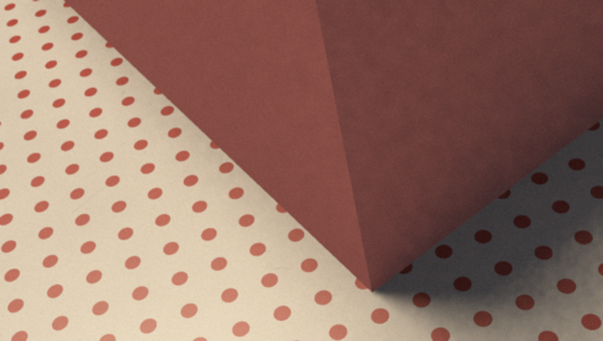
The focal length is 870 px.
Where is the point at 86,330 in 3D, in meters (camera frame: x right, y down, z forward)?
(-0.096, 0.071, 0.386)

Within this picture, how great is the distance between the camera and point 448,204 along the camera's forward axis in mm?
373

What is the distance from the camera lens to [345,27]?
274mm

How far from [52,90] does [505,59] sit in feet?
0.915

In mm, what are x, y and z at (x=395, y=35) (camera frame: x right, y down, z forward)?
(31, -45, 291)

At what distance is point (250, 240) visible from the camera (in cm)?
40.4

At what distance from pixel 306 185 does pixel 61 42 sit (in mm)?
242

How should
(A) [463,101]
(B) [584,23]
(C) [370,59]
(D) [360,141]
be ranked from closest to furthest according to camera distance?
(C) [370,59]
(D) [360,141]
(A) [463,101]
(B) [584,23]

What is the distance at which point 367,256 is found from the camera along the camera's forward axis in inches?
14.00

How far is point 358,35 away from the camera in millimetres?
280

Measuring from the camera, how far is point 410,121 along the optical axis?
323 millimetres

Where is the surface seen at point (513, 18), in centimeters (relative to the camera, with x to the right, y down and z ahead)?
(8.0, -5.8, 32.7)

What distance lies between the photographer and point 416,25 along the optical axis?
295 mm

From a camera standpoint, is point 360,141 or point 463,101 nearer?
point 360,141

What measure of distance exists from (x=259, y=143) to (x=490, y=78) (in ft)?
0.352

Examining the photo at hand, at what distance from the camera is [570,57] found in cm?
36.9

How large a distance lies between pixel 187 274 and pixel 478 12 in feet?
0.583

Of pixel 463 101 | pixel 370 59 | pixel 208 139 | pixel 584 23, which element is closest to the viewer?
pixel 370 59

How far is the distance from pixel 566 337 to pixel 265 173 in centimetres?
15.1

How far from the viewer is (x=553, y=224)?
1.251 ft

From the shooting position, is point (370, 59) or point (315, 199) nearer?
point (370, 59)

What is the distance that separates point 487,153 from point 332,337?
0.334 feet

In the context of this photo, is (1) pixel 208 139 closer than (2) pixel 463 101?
No
